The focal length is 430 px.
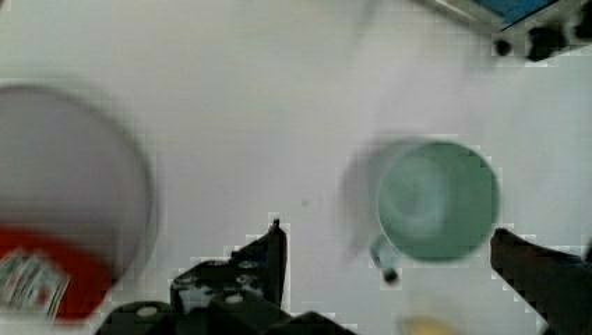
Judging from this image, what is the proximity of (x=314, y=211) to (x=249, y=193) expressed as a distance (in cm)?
7.1

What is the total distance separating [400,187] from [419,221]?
40 mm

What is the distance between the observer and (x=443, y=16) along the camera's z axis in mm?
467

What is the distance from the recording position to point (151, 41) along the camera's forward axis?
44.9 centimetres

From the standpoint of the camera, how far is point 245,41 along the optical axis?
45.5cm

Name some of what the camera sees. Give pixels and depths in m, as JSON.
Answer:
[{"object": "mug", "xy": [437, 200], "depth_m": 0.448}]

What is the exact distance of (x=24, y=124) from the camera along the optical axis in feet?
1.42

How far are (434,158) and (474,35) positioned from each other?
142mm

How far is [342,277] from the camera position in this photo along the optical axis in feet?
1.45

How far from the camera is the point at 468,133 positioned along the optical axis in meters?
0.46

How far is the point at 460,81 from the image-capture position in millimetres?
461

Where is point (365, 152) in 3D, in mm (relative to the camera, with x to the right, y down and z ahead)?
(66, -9, 452)

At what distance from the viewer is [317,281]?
0.44 metres

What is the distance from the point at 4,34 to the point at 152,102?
0.17 metres

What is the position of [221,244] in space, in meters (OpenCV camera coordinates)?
(-0.084, 0.086, 0.446)
